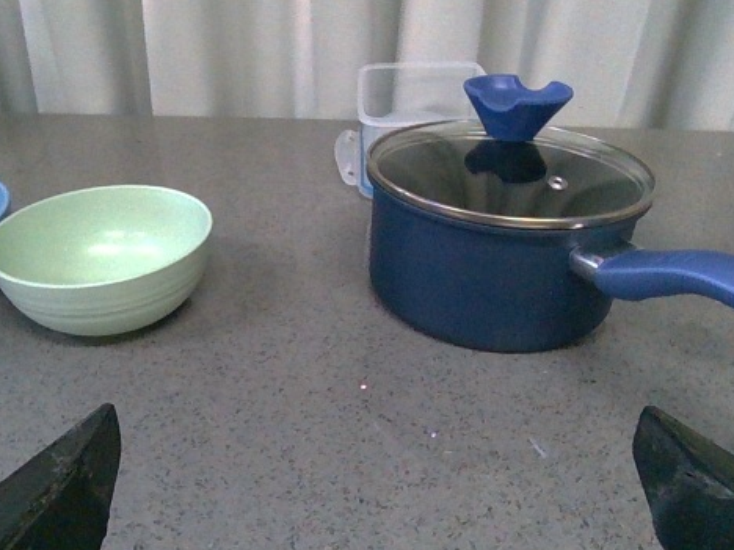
Q1. please estimate depth for the surface at (x=80, y=332)
A1. ~347mm.

Q2. How far is it from the surface at (x=668, y=86) over to the surface at (x=607, y=28)?
A2. ~132mm.

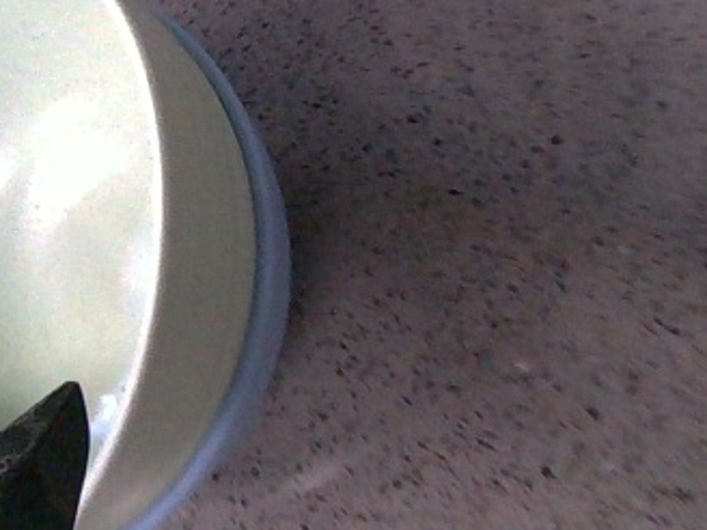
Q3. please estimate depth for the surface at (x=675, y=350)
A3. ~197mm.

Q4. How far is it from the surface at (x=397, y=487) over to the surface at (x=522, y=403)?
A4. ~37mm.

